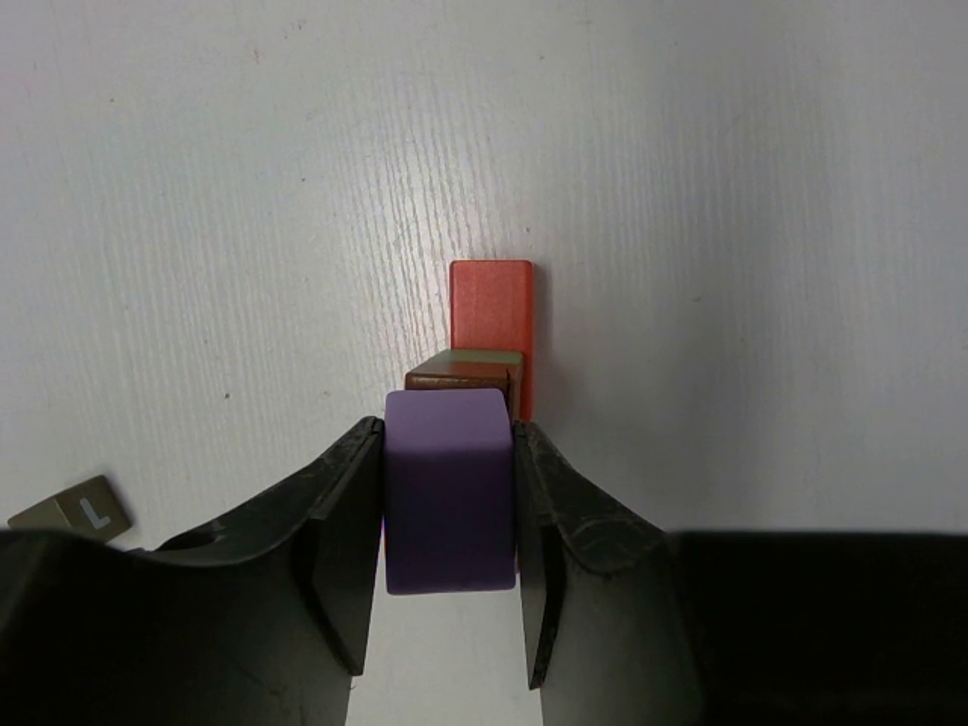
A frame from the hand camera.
> Considering only the lilac block at (448, 449) and the red bar, is the lilac block at (448, 449) in the foreground or the background?
the foreground
> Ranked by vertical place in the image, with rank 1 nearest the top edge, which of the red bar or the lilac block at (448, 449) has the lower-numbered rank?
the red bar
> If the gripper always grabs whichever remaining object is closest to the camera, would it grab the lilac block at (448, 449) later than the red bar?
no
